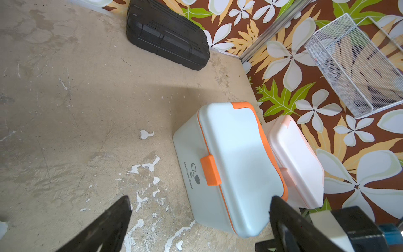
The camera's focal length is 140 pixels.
the blue kit at <239, 163> fingertip range: 159 millimeters
